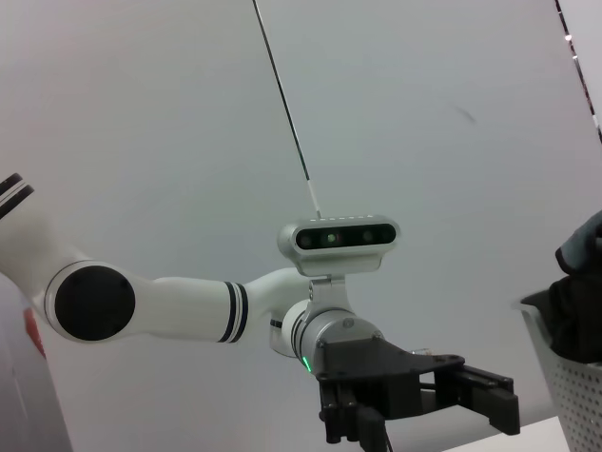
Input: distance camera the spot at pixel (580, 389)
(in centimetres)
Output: 46.3 centimetres
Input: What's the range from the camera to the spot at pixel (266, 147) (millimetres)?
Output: 784 millimetres
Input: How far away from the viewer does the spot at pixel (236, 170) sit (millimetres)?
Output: 782 millimetres
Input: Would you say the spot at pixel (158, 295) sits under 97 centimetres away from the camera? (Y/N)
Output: Y
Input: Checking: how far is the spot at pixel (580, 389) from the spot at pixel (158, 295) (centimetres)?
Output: 36.5 centimetres
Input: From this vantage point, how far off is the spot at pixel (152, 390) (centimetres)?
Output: 75.9 centimetres
